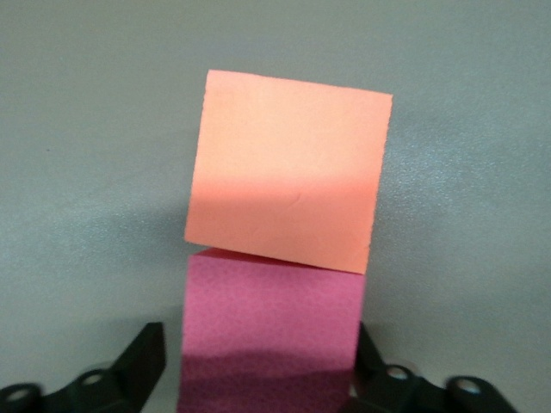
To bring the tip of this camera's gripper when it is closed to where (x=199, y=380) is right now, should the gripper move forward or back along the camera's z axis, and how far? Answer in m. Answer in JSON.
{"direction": "back", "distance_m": 0.050}

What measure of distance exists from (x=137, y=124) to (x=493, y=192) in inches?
7.16

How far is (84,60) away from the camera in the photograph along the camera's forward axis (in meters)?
0.184

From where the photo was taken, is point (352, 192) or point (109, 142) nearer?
point (352, 192)

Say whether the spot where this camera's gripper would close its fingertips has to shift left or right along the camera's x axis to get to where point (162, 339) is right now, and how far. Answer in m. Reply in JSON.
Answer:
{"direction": "left", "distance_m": 0.040}

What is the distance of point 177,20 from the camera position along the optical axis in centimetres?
17.5

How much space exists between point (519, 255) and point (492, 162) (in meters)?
0.044

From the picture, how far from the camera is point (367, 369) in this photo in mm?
116

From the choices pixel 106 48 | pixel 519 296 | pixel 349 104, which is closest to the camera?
pixel 349 104

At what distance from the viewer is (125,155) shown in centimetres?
18.1

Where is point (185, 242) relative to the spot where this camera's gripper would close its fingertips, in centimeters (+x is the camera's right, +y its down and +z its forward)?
(-3.8, -4.2, 1.2)

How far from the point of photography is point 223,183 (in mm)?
109

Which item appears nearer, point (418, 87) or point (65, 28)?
point (418, 87)

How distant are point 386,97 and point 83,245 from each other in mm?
174

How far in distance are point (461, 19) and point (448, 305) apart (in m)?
0.134

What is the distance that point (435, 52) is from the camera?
15.5 cm

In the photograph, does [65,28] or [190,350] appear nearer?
[190,350]

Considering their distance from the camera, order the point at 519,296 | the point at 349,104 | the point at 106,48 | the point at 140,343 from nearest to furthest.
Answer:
the point at 349,104 < the point at 140,343 < the point at 519,296 < the point at 106,48

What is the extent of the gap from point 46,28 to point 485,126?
0.239m

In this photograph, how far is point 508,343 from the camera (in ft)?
0.499

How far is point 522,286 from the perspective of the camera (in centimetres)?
15.1

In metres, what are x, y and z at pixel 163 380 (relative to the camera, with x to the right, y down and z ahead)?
(-0.062, 0.094, 0.179)

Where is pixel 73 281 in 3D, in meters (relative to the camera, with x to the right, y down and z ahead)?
(-0.115, 0.042, 0.186)

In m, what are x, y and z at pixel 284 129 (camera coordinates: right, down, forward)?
(0.002, -0.025, 0.106)

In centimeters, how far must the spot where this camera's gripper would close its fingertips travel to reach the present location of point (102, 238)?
9.8

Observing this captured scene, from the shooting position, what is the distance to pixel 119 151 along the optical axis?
7.15 inches

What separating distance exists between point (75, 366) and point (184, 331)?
0.393 feet
